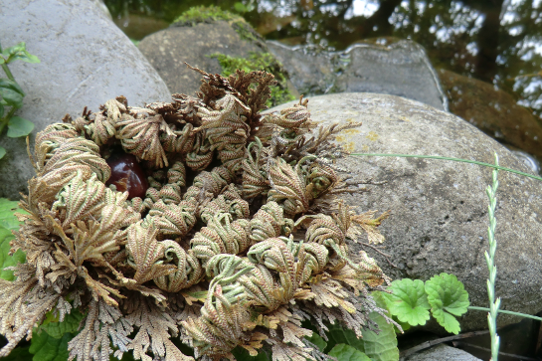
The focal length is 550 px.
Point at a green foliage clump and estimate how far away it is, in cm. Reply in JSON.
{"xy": [428, 301], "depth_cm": 27.0}
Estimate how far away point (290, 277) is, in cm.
19.3
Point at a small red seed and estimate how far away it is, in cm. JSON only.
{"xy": [127, 175], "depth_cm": 22.8}
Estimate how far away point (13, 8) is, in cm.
29.6
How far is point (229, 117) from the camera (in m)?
0.220
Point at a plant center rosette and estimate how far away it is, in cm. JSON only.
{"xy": [189, 242], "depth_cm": 21.2}
